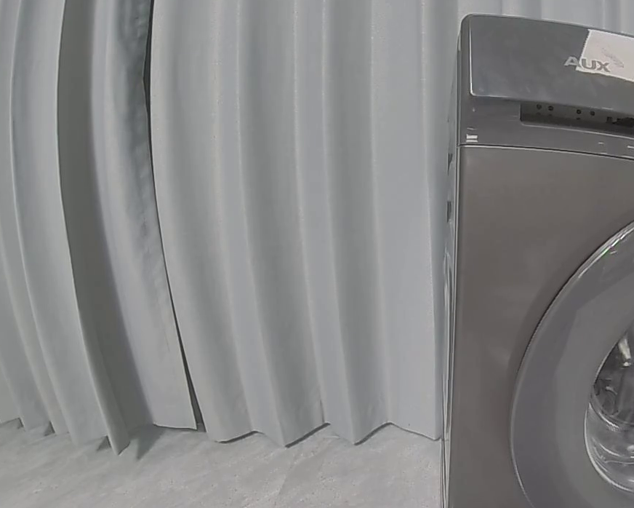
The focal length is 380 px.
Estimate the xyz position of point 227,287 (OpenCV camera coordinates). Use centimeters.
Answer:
(-23.7, 8.3, 102.2)

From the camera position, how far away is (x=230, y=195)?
948 mm

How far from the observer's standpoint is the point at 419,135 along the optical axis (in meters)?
0.819

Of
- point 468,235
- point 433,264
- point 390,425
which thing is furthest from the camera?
point 390,425

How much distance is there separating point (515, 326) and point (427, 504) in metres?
0.624

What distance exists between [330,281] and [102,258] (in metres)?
0.632

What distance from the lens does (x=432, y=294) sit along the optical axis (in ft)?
2.814

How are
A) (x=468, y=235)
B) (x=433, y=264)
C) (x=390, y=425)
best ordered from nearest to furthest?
1. (x=468, y=235)
2. (x=433, y=264)
3. (x=390, y=425)

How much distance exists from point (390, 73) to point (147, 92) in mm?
619

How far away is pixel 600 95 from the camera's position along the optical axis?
0.872ft

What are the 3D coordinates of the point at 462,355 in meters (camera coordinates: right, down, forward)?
(0.142, 0.098, 0.346)

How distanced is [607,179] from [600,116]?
0.057 metres

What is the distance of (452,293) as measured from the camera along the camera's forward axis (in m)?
0.352

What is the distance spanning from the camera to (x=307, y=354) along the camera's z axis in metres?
1.027

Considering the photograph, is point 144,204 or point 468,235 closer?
point 468,235

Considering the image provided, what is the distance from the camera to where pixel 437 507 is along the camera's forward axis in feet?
2.248

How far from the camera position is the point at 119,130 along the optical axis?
949 millimetres

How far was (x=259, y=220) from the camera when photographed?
93.6cm

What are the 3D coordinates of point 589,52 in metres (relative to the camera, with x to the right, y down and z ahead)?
(0.220, -0.196, 0.270)

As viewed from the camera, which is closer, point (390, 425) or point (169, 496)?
point (169, 496)

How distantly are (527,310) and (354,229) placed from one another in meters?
0.609

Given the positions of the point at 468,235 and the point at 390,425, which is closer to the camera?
the point at 468,235

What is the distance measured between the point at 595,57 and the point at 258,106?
0.755 meters
